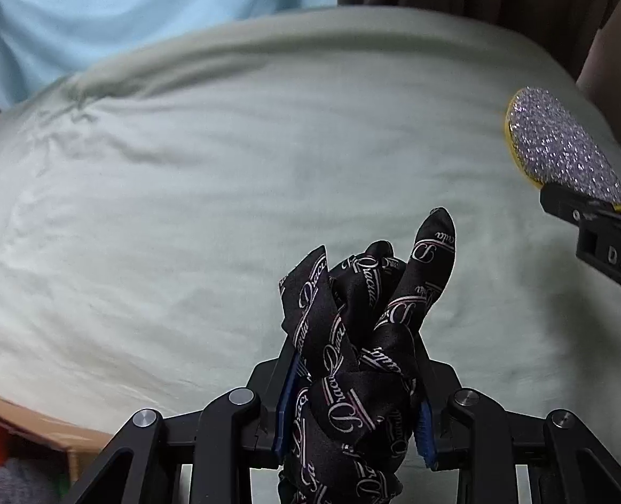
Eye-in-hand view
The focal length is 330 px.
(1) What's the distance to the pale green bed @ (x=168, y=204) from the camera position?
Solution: 27 cm.
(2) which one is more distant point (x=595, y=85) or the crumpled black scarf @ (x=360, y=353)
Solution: Point (x=595, y=85).
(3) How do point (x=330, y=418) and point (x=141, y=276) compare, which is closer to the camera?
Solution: Point (x=330, y=418).
